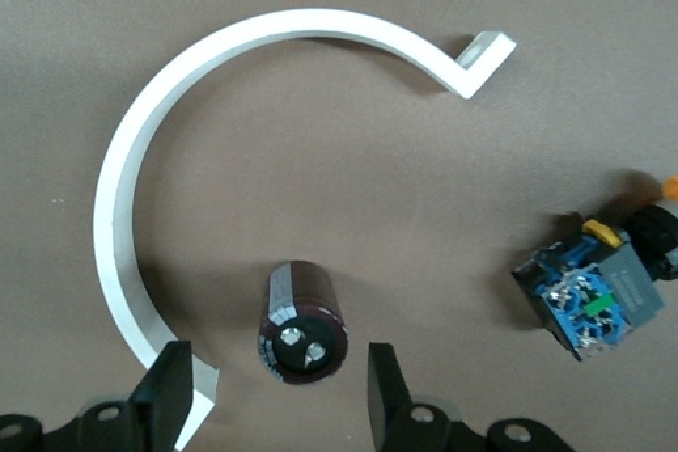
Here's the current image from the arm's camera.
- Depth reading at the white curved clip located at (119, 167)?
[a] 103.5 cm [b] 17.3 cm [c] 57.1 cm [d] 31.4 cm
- b
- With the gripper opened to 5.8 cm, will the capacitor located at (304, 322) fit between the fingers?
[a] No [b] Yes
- b
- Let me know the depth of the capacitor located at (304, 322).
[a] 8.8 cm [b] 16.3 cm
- b
